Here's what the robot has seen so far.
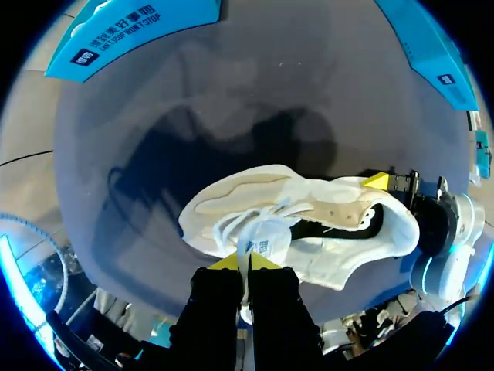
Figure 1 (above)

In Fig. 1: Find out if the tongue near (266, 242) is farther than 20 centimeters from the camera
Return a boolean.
False

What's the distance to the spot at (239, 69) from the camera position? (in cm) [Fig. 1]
17.6 centimeters.

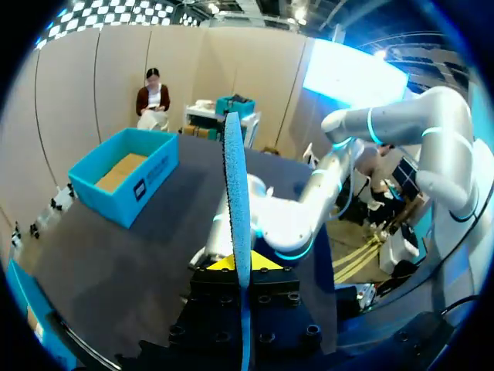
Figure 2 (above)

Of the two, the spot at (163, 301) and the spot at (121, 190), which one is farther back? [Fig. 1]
The spot at (163, 301).

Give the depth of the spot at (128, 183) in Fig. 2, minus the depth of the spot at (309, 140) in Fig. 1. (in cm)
16.4 centimeters.

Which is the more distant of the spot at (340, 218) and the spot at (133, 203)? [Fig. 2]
The spot at (340, 218).

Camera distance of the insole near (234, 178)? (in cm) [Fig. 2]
7.1 centimeters.

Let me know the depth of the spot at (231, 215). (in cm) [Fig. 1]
14.2 centimeters.

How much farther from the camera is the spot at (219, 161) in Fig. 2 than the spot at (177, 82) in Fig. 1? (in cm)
57.5 centimeters.

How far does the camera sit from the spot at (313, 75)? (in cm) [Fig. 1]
17.1 centimeters.

